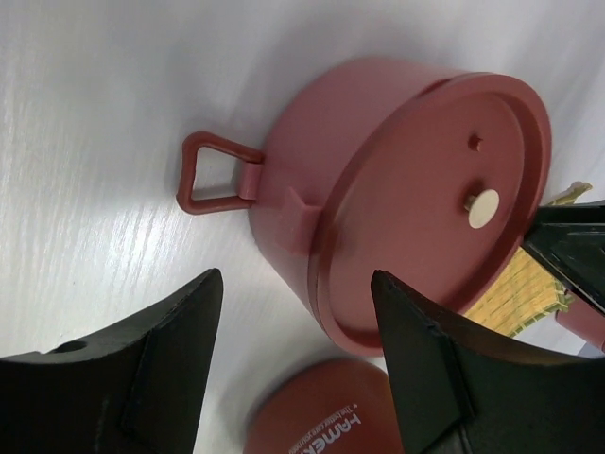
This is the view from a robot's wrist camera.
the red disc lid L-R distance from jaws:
Right 6cm
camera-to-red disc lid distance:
17cm
